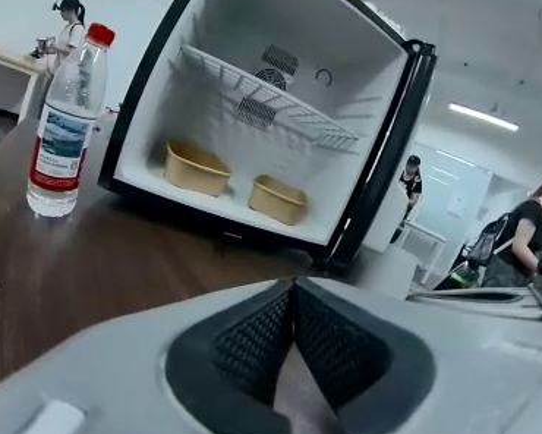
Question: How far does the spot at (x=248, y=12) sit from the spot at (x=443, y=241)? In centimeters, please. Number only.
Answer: 459.4

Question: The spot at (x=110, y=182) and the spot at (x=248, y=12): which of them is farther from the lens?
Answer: spot at (x=248, y=12)

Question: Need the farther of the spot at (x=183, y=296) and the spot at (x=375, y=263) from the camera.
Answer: spot at (x=375, y=263)

